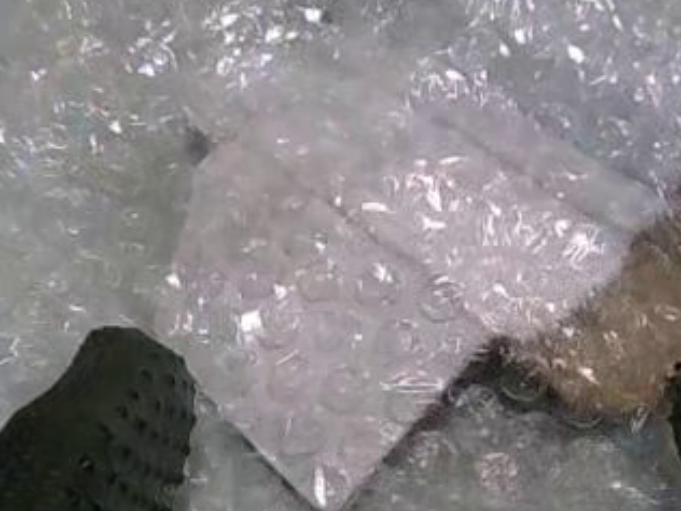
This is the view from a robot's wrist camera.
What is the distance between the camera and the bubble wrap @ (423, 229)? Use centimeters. Around 10.4 centimeters.
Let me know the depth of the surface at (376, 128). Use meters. It's about 0.113 meters away.
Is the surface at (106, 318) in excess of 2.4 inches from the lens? Yes.
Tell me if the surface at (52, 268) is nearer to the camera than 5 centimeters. No.
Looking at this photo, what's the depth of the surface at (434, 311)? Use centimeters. I'd estimate 9.9 centimeters.
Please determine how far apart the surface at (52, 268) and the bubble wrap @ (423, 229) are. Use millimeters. Close to 49 millimeters.
